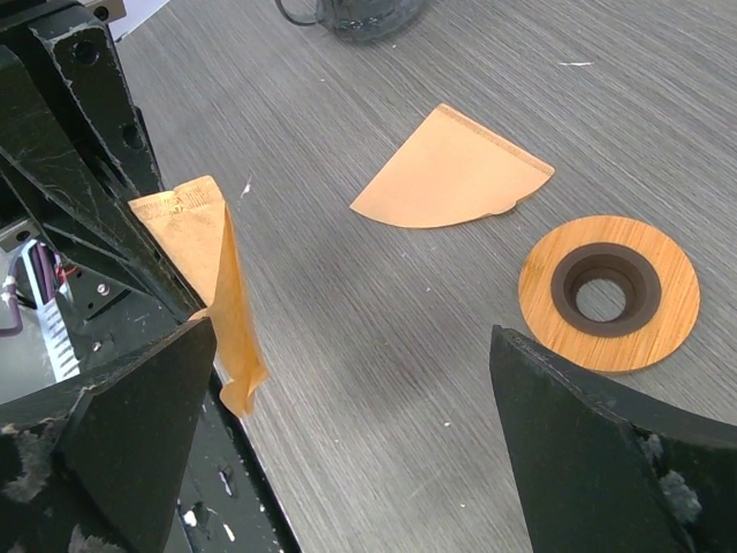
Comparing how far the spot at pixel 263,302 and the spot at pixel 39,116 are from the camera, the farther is the spot at pixel 263,302.
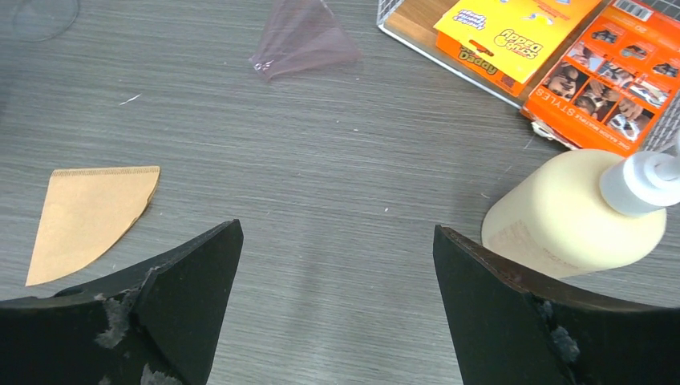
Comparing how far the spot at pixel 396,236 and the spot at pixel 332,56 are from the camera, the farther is the spot at pixel 332,56.
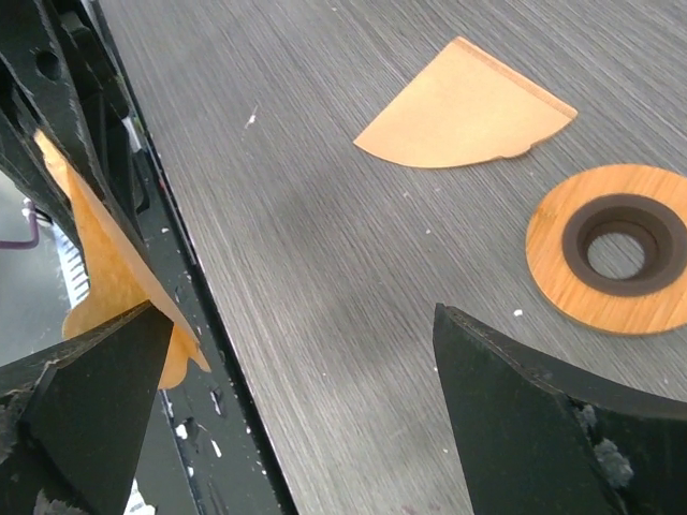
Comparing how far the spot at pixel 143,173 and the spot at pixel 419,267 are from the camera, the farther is the spot at pixel 143,173.
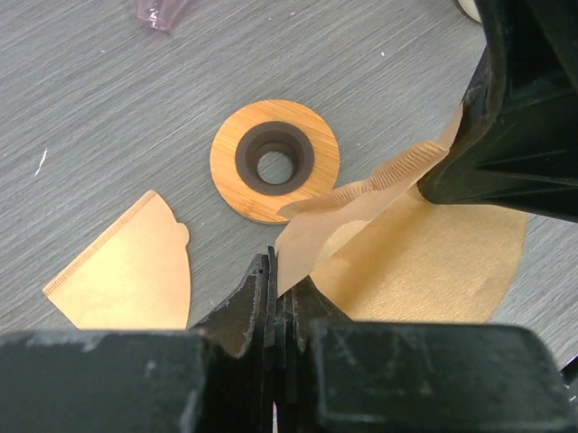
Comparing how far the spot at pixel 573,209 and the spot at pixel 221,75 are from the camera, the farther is the spot at pixel 221,75.
